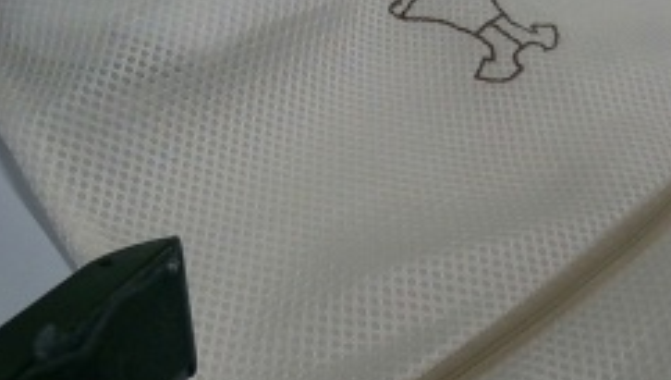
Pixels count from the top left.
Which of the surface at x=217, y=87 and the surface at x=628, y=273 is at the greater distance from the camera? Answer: the surface at x=217, y=87
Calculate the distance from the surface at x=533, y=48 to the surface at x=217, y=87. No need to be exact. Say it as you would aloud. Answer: one hundred thirty-three millimetres
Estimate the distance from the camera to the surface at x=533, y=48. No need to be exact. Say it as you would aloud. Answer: two hundred fifty-seven millimetres
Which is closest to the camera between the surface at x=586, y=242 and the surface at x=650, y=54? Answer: the surface at x=586, y=242
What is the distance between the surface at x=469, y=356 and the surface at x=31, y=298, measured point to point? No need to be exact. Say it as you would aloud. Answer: one hundred forty-three millimetres
